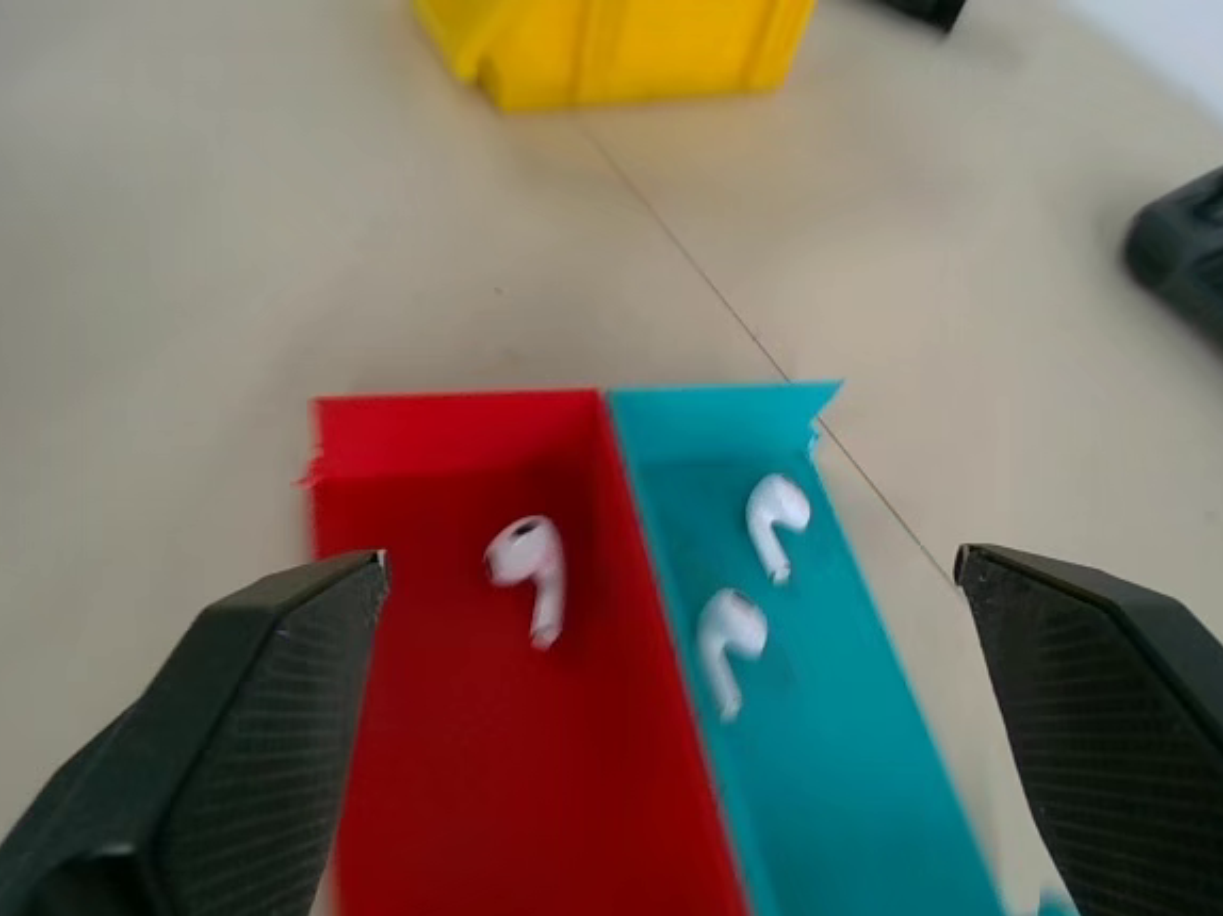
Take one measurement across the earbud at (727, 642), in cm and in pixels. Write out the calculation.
True span ≈ 3.1 cm
Edge pixels: (710, 687), (746, 596)
Apparent span = √((746 - 710)² + (687 - 596)²) = 98 px
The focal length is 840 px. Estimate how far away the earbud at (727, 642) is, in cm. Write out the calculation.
Depth = focal length × true span / apparent span = 840 × 3.1 / 98 = 26.6 cm
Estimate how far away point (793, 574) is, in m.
0.281
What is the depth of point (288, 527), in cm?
24.8
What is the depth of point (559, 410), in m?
0.254
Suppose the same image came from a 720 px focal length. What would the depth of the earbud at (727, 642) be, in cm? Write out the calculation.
Depth = focal length × true span / apparent span = 720 × 3.1 / 98 = 22.8 cm
